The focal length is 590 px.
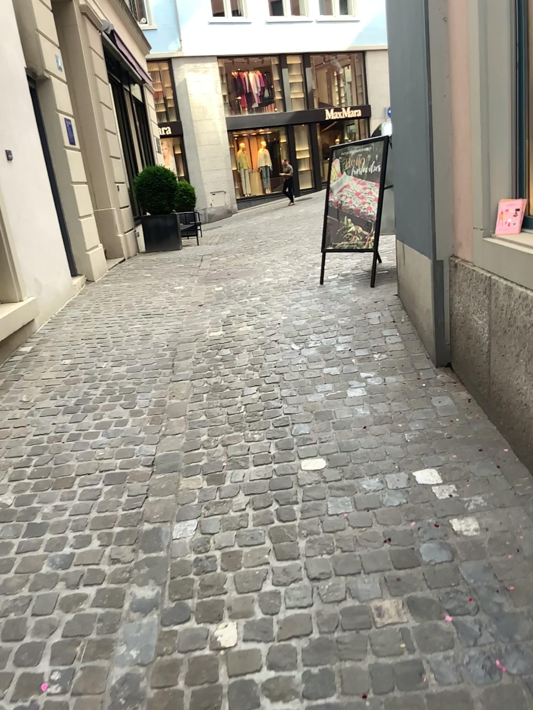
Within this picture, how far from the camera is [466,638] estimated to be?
65.2 inches

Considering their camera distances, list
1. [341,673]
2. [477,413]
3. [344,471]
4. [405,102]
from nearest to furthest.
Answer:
[341,673] → [344,471] → [477,413] → [405,102]

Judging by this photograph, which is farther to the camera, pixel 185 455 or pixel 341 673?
pixel 185 455

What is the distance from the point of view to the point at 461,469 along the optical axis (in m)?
2.39

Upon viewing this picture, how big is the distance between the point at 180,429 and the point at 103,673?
1413mm

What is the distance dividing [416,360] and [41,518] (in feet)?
7.00

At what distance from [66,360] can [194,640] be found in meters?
2.69

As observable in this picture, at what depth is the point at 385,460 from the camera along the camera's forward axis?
2.53 meters

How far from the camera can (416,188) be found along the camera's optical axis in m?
3.40

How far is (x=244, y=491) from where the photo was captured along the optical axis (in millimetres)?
2463

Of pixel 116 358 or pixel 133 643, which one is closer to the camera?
pixel 133 643

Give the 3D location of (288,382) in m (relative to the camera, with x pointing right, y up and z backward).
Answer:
(0.13, -0.20, -3.37)

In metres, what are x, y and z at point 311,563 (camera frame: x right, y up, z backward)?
(0.16, -0.74, -2.02)

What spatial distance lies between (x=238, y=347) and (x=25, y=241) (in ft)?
6.81

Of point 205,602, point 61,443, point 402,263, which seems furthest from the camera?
point 402,263

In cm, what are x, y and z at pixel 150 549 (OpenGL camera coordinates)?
(-43, -75, -219)

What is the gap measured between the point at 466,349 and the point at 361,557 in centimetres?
129

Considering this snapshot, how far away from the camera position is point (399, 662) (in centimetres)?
161

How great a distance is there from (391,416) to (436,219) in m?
1.09

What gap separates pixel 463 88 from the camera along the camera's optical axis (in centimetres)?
267

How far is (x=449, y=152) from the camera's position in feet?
9.53

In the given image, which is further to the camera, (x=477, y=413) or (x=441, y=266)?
(x=441, y=266)

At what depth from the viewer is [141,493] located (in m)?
2.53
